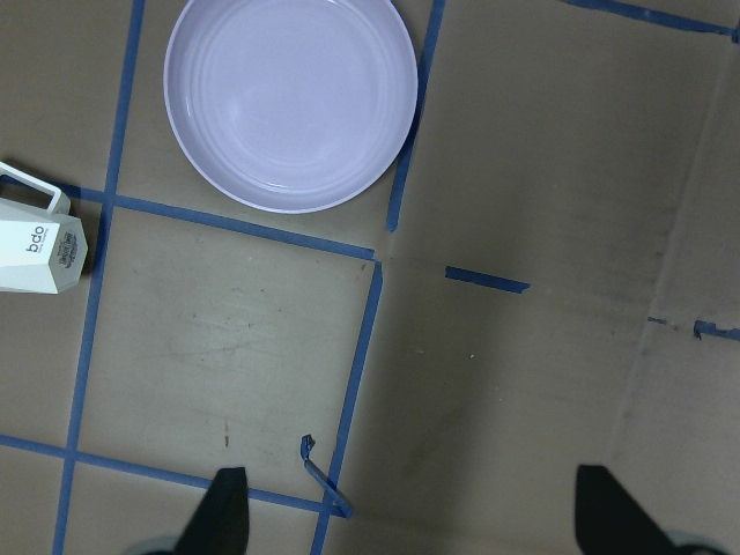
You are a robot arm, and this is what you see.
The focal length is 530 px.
**How far does the hand have to reach forward to get level with the lavender plate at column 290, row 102? Write numbers in words.**
three hundred millimetres

**Going by the picture from the wrist, should the gripper shift up or shift down to point at the lavender plate?**
up

**Is the lavender plate rightward of where the gripper currently is?**
no

